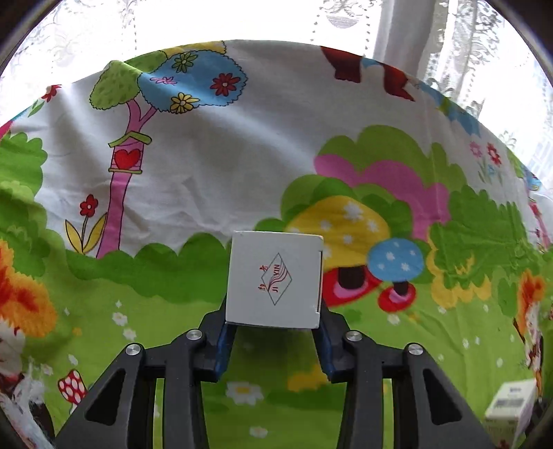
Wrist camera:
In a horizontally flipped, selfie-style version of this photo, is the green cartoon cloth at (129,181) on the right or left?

right

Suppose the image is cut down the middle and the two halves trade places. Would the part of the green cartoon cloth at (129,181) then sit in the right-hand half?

yes

